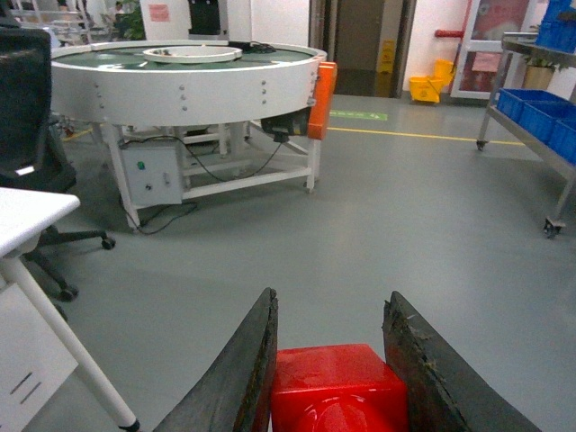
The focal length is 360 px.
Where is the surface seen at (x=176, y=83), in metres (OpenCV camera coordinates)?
(-0.502, -0.620, 1.568)

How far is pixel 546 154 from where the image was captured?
6.948ft

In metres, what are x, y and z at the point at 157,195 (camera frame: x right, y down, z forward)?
(-0.710, -0.156, 1.898)

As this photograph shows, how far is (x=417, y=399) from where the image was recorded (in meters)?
0.076

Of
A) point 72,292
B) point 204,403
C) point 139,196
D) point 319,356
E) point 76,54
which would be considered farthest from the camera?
point 76,54

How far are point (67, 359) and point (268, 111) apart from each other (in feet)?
4.459

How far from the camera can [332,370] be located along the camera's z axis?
8.5 centimetres

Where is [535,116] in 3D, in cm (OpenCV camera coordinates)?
(159.5, -71.9, 236.0)

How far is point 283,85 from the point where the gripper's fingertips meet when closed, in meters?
1.847

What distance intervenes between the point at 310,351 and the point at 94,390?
3.403ft

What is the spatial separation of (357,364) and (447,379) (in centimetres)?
2.4

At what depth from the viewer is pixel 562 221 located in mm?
1960

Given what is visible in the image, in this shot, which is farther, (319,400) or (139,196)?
(139,196)

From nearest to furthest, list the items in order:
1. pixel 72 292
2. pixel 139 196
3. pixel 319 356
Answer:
pixel 319 356, pixel 72 292, pixel 139 196

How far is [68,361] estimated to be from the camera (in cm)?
85.7

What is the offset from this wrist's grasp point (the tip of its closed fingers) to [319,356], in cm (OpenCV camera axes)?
(-0.2, 1.0, -1.0)

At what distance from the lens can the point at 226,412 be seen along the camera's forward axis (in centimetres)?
6.2

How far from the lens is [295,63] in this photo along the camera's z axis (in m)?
1.828

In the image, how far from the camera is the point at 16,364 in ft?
2.493

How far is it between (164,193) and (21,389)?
1.249 meters

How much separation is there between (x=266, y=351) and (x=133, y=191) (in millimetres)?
1976

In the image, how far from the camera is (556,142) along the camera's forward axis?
209.5 cm

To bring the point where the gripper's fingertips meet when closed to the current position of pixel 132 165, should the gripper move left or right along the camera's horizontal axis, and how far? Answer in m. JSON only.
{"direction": "left", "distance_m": 0.800}

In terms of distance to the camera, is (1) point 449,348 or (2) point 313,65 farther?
(2) point 313,65

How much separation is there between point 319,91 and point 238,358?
83.42 inches

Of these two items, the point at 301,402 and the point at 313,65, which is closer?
the point at 301,402

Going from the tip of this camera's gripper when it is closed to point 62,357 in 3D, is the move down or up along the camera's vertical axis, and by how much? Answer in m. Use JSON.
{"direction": "down", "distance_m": 0.286}
